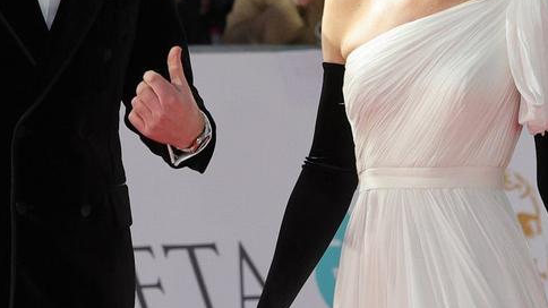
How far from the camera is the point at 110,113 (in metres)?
5.87

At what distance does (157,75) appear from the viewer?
5.70 meters

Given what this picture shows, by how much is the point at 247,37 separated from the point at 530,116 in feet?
20.9

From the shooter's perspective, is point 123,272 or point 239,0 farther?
point 239,0

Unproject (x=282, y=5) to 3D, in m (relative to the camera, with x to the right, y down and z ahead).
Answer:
(0.03, -0.54, 12.55)

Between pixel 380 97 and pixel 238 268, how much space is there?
4.91m

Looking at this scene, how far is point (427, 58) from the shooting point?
20.9 feet

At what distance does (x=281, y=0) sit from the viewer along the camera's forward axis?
1259cm

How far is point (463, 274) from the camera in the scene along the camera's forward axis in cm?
623

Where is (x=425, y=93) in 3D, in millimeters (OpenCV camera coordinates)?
(276, -111, 6353)

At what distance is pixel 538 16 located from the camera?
245 inches

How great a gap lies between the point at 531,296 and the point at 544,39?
18.2 inches

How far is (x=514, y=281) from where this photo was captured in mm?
6238

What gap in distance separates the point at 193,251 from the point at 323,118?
14.9 feet

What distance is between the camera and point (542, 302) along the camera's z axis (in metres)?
6.30

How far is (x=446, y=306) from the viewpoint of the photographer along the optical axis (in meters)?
6.23

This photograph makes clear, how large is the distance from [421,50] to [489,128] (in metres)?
0.19

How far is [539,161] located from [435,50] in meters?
0.28

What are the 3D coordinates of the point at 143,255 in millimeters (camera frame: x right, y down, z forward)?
(-422, 327, 11243)
